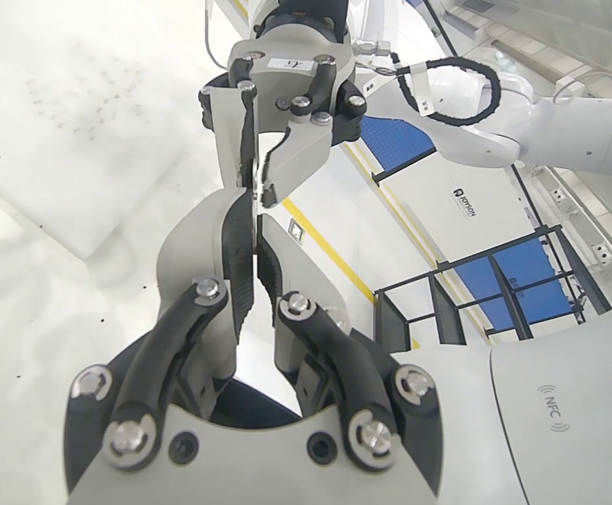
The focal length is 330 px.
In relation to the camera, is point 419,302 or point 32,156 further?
point 419,302

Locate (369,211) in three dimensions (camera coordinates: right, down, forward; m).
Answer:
(0.621, -0.408, 3.346)

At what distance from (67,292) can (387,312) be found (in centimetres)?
244.6

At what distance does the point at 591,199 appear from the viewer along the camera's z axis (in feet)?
15.37

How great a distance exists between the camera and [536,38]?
502.3cm

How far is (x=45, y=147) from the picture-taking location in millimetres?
198

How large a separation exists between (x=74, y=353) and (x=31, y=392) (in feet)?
0.10

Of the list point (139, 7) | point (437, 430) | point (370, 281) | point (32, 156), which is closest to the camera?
point (437, 430)

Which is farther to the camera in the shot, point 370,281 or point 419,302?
point 419,302

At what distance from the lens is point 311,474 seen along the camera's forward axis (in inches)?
2.35

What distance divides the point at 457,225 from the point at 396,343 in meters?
2.23

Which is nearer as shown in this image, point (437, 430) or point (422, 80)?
point (437, 430)

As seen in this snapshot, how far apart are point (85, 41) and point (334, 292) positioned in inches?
12.93

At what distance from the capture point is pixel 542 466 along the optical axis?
27.4 centimetres

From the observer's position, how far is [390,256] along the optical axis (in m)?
3.34

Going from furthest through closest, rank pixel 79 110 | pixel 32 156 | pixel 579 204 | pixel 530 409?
pixel 579 204
pixel 530 409
pixel 79 110
pixel 32 156

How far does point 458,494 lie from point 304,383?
0.941 ft

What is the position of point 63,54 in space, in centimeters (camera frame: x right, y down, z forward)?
(-20.0, -16.3, 22.9)

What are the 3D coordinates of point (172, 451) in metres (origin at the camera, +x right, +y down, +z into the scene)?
(-0.025, 0.037, 0.061)

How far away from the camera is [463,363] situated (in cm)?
36.2

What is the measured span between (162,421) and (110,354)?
173 mm

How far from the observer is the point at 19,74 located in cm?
19.4

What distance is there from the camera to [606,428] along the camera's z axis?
26.6 cm
